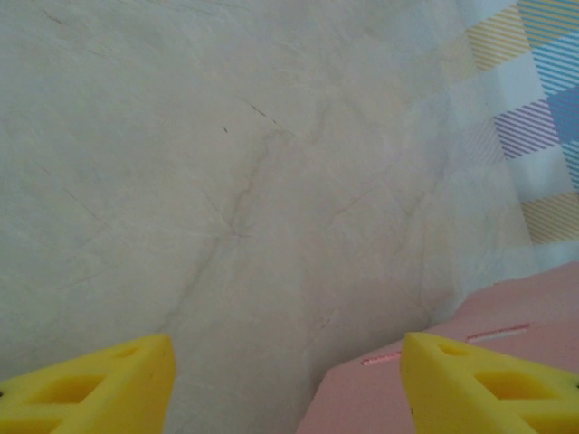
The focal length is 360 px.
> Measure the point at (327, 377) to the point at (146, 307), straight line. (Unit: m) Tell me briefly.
Straight line: 0.095 m.
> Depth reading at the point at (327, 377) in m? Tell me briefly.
Its depth is about 0.169 m.
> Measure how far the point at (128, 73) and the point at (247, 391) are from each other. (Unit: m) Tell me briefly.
About 0.133 m, straight-line.
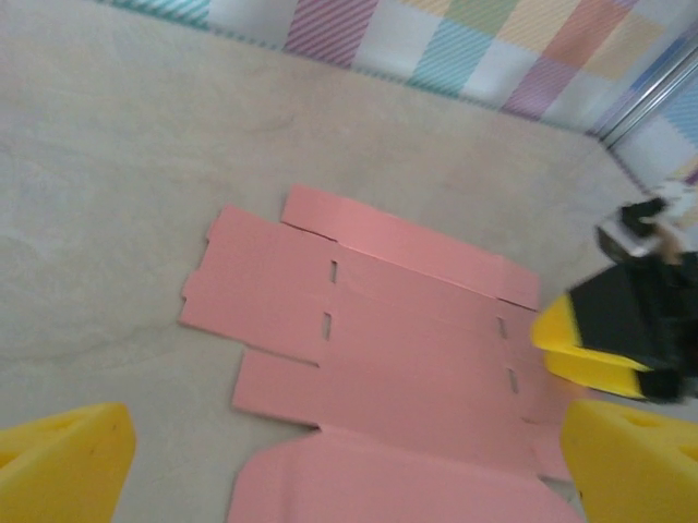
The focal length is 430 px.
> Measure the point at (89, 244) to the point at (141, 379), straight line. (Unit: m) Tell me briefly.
Straight line: 0.088 m.
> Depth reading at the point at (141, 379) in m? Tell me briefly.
Its depth is about 0.212 m.
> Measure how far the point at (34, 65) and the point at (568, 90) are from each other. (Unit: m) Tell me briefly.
About 0.689 m, straight-line.
